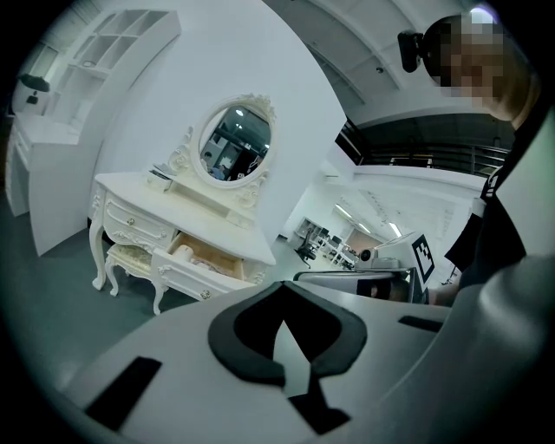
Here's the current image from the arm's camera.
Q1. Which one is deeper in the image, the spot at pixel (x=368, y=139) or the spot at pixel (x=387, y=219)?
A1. the spot at pixel (x=387, y=219)

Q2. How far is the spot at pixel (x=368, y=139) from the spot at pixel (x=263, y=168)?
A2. 4.203 meters

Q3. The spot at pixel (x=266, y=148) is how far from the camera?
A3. 0.875 meters

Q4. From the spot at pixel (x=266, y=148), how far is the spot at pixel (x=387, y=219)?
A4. 4.751 meters

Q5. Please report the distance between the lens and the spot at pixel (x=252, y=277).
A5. 0.664 meters

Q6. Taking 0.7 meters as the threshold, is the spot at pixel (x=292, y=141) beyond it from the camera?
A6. yes

